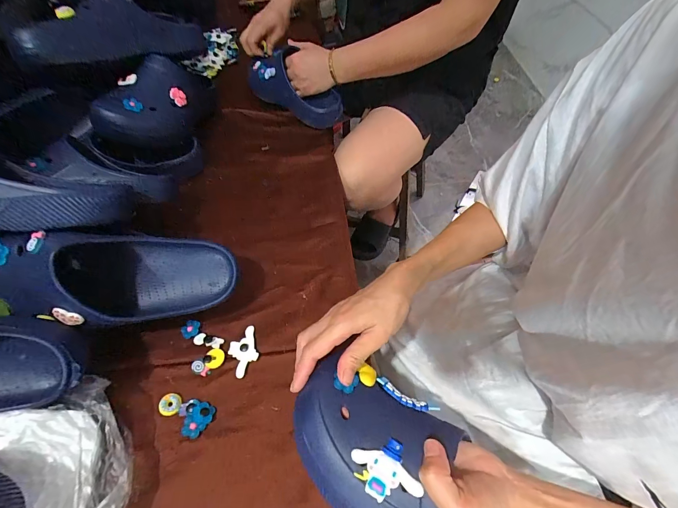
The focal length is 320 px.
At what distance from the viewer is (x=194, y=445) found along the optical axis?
1.186 ft

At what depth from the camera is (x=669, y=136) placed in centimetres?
19.6

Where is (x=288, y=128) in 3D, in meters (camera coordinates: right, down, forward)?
(-0.101, -0.253, 0.641)

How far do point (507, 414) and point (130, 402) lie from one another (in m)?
0.45

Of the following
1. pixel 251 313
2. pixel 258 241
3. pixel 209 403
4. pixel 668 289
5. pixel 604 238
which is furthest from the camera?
pixel 258 241

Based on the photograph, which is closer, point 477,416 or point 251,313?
point 477,416

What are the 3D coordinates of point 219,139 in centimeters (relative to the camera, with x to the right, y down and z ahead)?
(-23.6, -22.6, 62.8)

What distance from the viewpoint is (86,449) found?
12.75 inches

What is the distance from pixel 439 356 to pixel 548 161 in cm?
28.6

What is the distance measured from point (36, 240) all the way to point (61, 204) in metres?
0.04

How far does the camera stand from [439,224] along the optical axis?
1282 mm

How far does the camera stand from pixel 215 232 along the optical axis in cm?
49.9

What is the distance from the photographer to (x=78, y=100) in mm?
524

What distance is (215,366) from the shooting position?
401mm

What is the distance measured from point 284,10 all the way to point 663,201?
33.37 inches

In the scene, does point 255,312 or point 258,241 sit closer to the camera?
point 255,312

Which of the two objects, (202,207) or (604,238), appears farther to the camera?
(202,207)

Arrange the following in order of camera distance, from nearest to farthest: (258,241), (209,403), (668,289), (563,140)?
(668,289) < (563,140) < (209,403) < (258,241)

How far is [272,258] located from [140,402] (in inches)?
9.63

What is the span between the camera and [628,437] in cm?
21.8

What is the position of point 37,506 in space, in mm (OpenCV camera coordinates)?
(-287, 241, 302)

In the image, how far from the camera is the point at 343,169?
611 mm

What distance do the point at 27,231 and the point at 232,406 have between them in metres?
0.29
